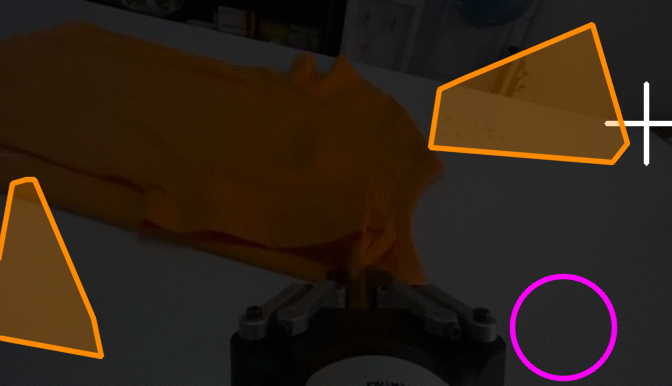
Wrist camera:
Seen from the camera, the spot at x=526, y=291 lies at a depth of 0.2 m.
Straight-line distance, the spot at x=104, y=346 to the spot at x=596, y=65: 2.1 m.
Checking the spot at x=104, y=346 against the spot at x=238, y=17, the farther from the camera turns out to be the spot at x=238, y=17.
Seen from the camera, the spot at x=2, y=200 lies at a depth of 0.2 m.
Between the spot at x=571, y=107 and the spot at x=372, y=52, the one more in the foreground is the spot at x=372, y=52.
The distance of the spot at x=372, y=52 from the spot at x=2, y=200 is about 1.5 m.
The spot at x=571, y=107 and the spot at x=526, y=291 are 2.0 m apart.
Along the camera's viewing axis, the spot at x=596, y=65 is 1.7 m out.
